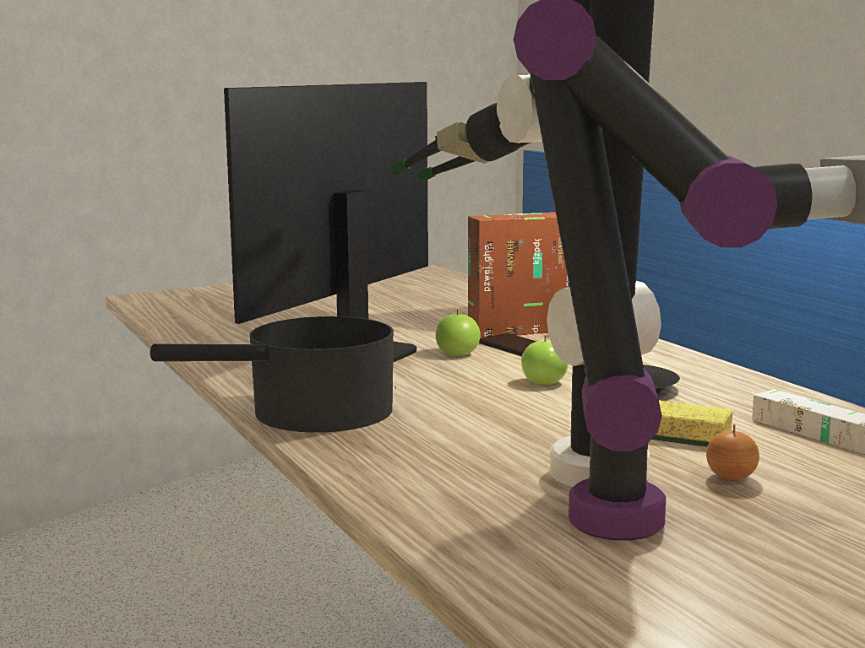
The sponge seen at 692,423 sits 4.7 ft from the camera.
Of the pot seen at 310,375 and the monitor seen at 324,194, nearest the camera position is the pot.
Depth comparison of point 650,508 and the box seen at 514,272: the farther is the box seen at 514,272.
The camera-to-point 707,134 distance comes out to 14.6 ft.
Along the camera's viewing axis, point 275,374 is 4.9 ft out.
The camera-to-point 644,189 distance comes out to 7.8 ft.
